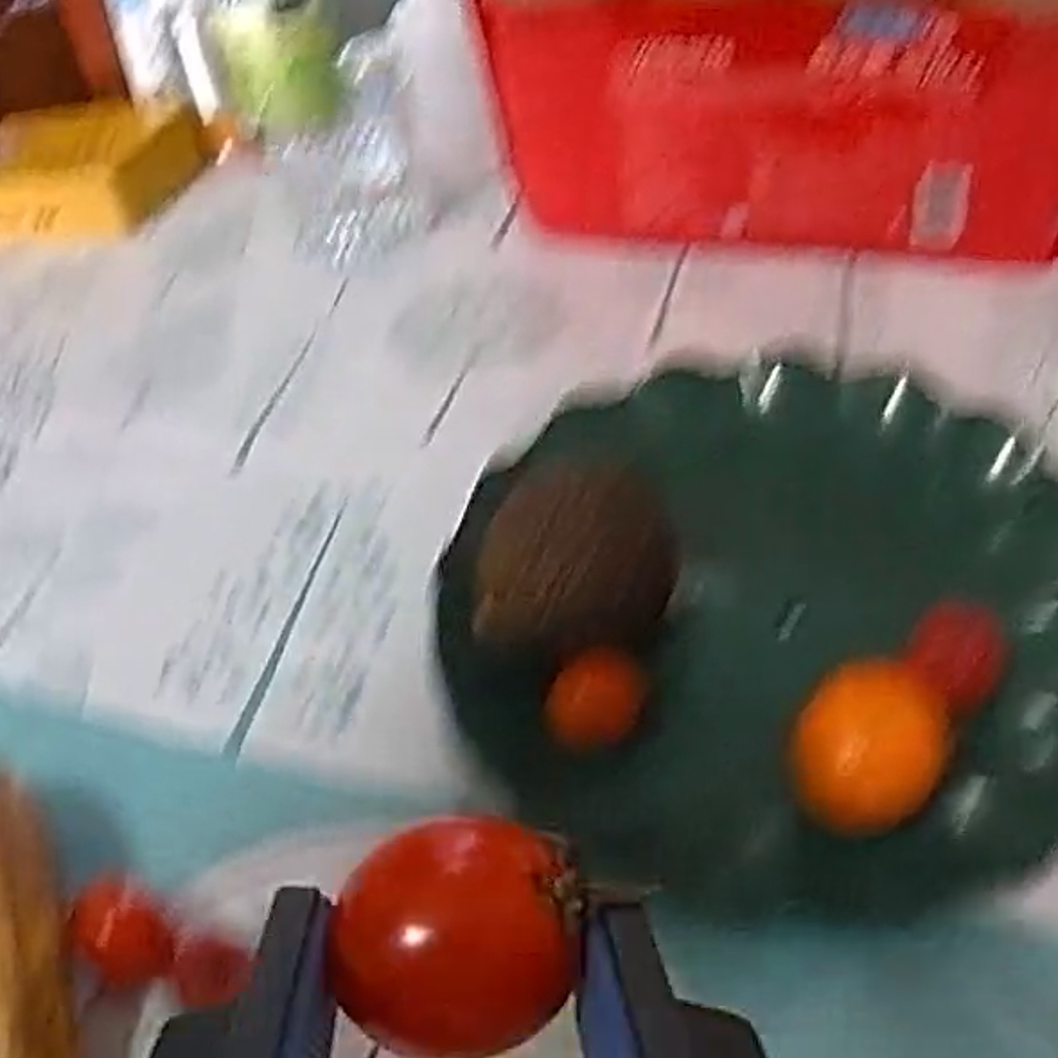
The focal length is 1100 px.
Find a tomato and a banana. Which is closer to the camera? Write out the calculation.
Tomato: pixel (455, 938), depth ≈ 10.8 cm
Banana: pixel (11, 956), depth ≈ 29.0 cm
Comparison: 10.8 < 29.0
Answer: tomato
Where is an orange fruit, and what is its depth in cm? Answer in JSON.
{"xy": [868, 740], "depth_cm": 29.1}
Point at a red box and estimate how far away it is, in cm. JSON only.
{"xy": [784, 142], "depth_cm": 44.8}
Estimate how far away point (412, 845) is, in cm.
11.7
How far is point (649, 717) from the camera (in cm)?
34.7
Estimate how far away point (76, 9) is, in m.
0.707
